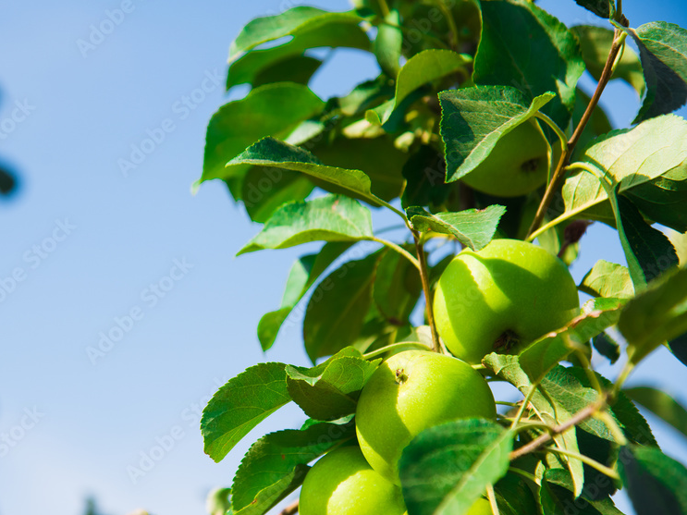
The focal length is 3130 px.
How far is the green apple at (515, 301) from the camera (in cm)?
142.6
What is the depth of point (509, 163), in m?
1.52
